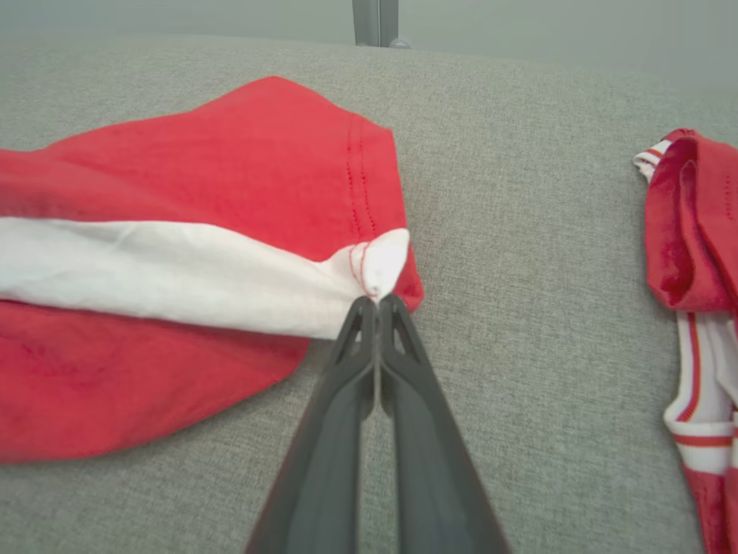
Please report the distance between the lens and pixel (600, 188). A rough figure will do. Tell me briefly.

Maybe 207 mm.

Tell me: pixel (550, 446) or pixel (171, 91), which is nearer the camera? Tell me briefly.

Pixel (550, 446) is closer to the camera.

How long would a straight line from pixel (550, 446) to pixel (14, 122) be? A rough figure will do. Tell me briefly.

398 mm

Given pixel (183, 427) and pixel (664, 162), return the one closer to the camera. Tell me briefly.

Pixel (183, 427) is closer.

